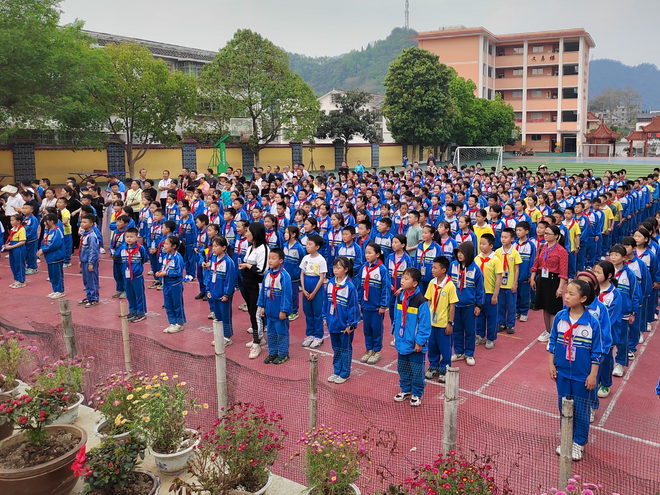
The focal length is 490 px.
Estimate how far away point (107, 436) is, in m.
4.176
